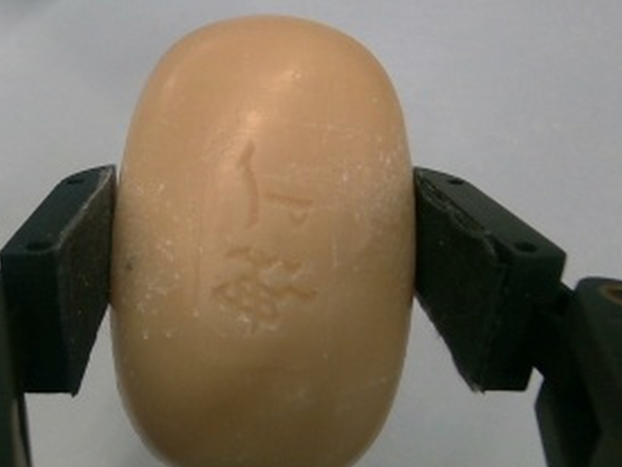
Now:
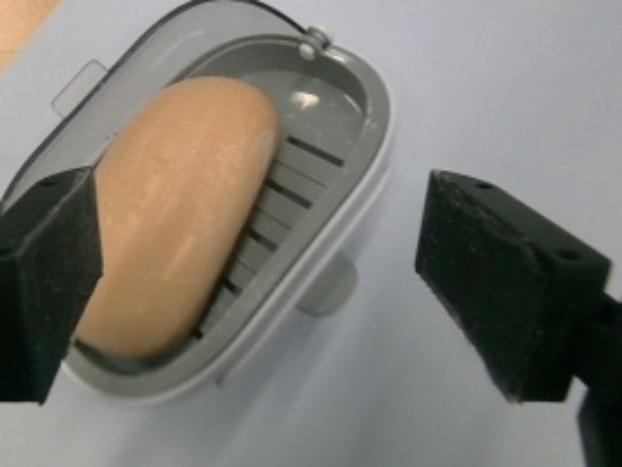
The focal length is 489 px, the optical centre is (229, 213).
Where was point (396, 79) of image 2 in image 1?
out of view
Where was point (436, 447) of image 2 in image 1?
[203, 16]
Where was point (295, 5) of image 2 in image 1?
out of view
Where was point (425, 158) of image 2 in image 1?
out of view
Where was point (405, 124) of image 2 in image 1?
out of view
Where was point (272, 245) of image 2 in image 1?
out of view
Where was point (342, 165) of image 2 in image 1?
out of view
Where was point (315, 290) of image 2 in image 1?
out of view
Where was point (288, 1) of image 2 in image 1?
out of view
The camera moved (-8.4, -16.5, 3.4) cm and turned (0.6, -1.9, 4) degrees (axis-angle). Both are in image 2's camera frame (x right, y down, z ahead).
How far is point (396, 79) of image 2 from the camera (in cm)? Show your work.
Match in image 1: out of view, so can't triangulate
Depth ≈ 20.8 cm
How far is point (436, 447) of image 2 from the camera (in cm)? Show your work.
Match in image 1: (203, 16)
Lens distortion: small
Corrected for the turn = (203, 16) rotated by (-0.6, 1.9, -4) degrees = (206, 24)
Disparity in y = 24 − 447 = -423 px
Pixels from centre = 24 − 213 = -189 px
Depth = (focal length × move down − pixels from centre × move ahead) ÷ disparity = (489 × (-16.5) − (-189) × 3.4) ÷ (-423) = (-8068.5 − (-642.6)) ÷ (-423) = -7425.9 ÷ (-423) = 17.6 cm
